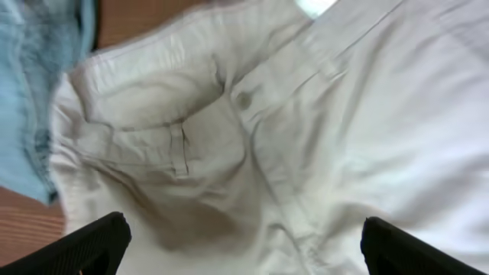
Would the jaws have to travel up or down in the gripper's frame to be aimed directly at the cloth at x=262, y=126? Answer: down
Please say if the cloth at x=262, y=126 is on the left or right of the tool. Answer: right
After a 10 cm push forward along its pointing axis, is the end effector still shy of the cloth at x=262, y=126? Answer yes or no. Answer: yes
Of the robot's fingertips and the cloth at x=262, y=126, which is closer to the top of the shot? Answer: the cloth at x=262, y=126
